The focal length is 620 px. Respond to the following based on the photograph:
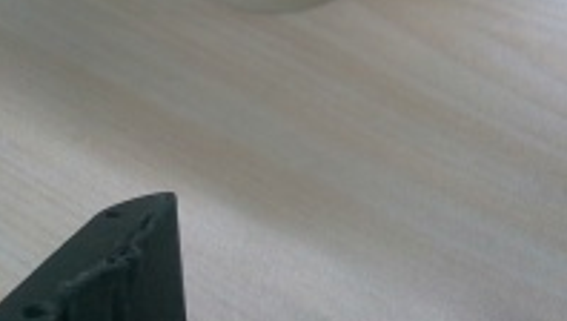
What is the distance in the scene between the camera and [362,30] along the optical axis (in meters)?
0.17

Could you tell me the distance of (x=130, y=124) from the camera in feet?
0.52

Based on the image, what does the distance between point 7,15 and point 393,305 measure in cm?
13.6

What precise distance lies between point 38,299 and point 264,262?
70 mm

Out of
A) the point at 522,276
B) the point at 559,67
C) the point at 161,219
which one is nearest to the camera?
the point at 161,219

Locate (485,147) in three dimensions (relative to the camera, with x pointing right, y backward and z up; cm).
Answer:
(4.8, -14.3, 0.3)

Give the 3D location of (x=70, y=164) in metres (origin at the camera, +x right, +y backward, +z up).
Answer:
(-0.050, -0.154, -0.001)

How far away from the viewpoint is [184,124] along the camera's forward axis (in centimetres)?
15.7

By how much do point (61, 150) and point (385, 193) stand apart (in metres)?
0.08

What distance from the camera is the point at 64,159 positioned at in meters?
0.15

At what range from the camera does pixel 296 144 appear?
0.15 meters

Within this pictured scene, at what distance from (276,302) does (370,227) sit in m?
0.03

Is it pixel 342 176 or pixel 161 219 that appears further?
pixel 342 176

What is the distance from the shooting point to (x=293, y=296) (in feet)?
0.42

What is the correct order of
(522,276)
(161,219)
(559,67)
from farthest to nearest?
(559,67), (522,276), (161,219)

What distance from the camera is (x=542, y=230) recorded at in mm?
130

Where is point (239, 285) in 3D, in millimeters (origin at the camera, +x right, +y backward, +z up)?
(-9, -132, -26)

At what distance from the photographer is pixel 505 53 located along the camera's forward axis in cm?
15.8

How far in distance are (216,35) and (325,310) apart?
83mm

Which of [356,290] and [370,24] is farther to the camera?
[370,24]

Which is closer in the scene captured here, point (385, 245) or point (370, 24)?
point (385, 245)

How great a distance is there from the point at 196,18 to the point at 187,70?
19 mm

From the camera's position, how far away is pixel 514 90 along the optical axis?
0.15 m
